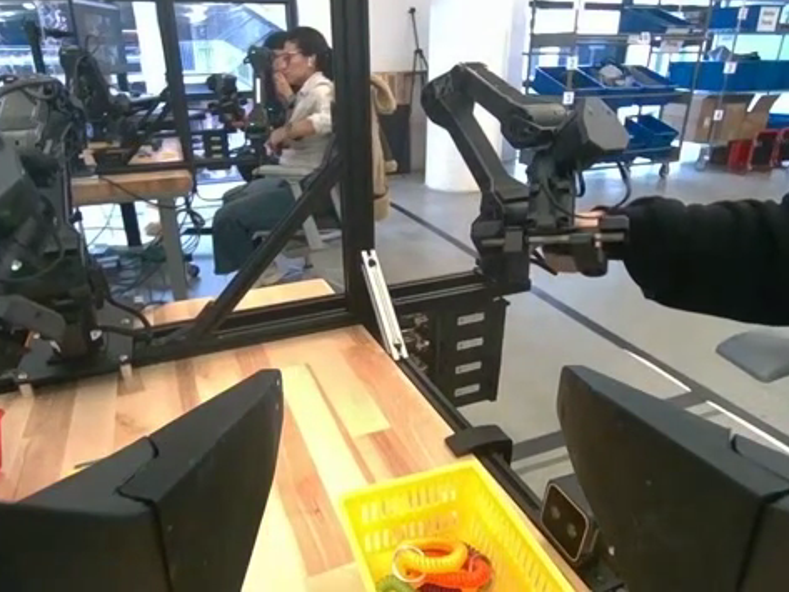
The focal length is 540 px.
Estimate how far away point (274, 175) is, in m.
2.381
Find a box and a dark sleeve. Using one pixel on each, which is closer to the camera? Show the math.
Box: pixel (706, 130), depth ~ 489.1 cm
Dark sleeve: pixel (739, 259), depth ~ 50.3 cm
Comparison: 50.3 < 489.1
Answer: dark sleeve
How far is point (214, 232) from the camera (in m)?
2.556
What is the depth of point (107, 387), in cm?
62.7
